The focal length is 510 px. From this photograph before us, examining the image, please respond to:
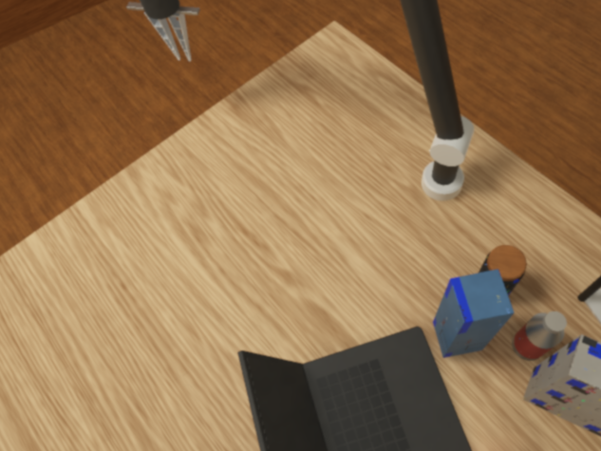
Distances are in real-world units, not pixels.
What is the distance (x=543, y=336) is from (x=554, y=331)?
2.5 cm

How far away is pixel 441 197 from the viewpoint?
0.994 meters

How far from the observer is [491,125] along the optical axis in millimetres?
1844

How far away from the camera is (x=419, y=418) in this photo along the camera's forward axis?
0.827m

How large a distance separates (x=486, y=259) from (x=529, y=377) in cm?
21.2

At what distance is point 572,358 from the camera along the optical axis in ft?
2.131

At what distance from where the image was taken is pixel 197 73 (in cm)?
212.7

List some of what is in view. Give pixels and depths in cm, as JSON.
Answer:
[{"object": "box", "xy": [471, 312], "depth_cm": 68.6}, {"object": "laptop", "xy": [363, 432], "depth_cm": 82.7}]

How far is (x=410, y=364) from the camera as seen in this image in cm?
86.7

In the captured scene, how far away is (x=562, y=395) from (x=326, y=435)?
0.364 metres

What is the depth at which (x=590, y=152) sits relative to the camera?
1.748 meters

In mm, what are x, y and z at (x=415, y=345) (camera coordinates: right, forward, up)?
(199, 880, -207)

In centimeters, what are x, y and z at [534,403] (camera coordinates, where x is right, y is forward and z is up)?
(37.7, 81.5, -28.7)

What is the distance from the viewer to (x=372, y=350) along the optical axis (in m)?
0.885
